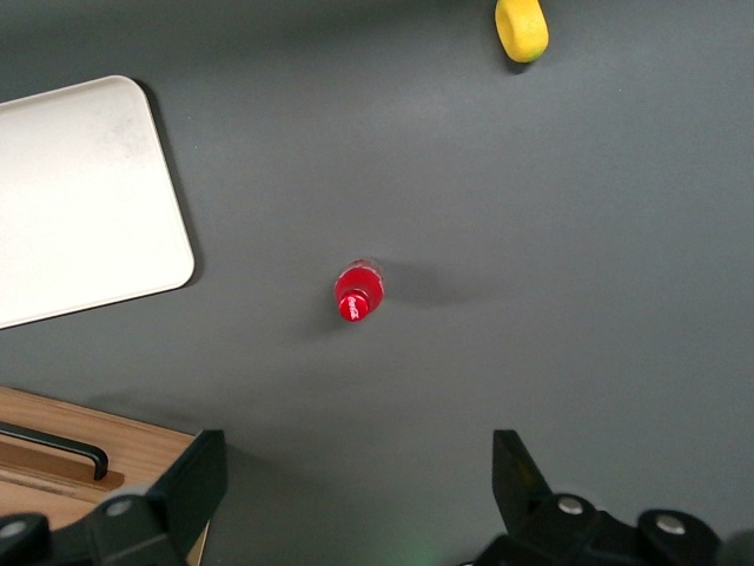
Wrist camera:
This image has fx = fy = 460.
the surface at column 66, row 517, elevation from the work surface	0.182 m.
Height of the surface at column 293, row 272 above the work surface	0.000 m.
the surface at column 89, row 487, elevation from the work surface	0.144 m.
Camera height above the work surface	0.596 m.
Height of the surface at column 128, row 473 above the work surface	0.104 m.
